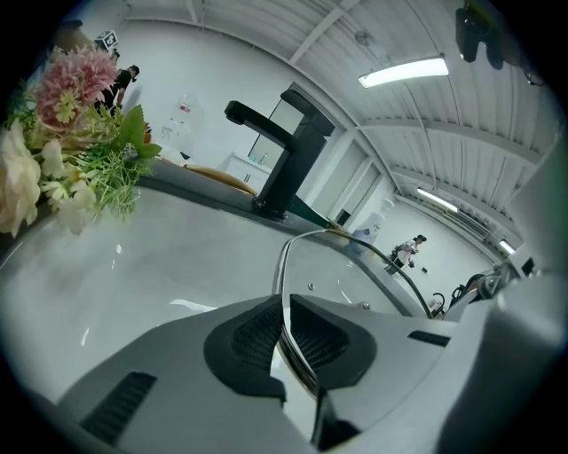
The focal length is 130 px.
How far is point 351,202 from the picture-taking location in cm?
376.4

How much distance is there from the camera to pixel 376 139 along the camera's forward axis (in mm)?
2565

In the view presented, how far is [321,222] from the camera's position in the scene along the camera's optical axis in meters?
2.807

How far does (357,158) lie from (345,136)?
2.457 feet

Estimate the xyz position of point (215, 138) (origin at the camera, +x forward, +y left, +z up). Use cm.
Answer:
(193.4, 120.5, 157.3)

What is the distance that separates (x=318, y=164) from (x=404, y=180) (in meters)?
2.971

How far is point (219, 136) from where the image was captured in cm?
194.9

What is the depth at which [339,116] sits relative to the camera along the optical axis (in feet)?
7.600

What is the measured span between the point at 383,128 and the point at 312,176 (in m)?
1.864

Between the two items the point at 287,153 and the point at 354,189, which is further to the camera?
the point at 354,189

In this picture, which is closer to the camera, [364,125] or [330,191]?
[364,125]

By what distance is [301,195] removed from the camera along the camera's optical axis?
10.547 feet

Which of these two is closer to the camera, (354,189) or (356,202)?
(354,189)

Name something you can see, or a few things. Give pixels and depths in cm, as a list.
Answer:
- black faucet [285,160]: 19.4 cm

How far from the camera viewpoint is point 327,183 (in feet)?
10.501

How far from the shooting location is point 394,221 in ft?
13.258

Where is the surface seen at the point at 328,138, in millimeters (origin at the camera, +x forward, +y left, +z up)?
(2652, -1019, 2061)

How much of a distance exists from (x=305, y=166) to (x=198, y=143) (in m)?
2.643
